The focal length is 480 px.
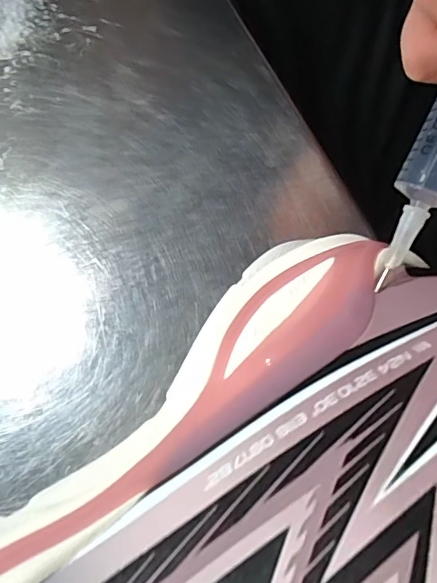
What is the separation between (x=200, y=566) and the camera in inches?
3.89

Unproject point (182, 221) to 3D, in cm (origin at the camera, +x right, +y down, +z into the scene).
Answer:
(-1.8, -3.4, 22.7)

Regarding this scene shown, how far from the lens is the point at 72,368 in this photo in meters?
0.21

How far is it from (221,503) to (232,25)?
0.24 metres

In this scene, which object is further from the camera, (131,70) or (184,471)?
(131,70)

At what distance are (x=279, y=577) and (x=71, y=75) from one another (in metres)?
0.24

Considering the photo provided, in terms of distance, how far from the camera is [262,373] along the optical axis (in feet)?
0.42

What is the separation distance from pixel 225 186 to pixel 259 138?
0.03 meters

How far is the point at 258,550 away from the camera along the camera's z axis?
10.0 cm

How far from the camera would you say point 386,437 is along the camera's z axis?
0.360ft

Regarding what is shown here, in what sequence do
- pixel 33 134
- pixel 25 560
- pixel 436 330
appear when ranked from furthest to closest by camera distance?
pixel 33 134
pixel 436 330
pixel 25 560

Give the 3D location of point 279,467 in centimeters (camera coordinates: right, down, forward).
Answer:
(1.2, 3.6, 10.9)

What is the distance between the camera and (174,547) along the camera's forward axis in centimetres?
10.1

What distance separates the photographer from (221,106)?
24.2 cm

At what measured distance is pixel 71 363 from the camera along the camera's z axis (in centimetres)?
21.0

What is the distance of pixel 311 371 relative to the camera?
124 millimetres

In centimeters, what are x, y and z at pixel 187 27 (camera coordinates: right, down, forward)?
(-1.7, -14.6, 25.4)

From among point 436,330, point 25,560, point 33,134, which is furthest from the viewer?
point 33,134

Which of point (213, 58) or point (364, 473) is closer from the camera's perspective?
point (364, 473)

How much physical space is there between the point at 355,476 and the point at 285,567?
0.02 meters

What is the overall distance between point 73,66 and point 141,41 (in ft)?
0.13

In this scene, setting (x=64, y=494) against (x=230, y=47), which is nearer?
(x=64, y=494)
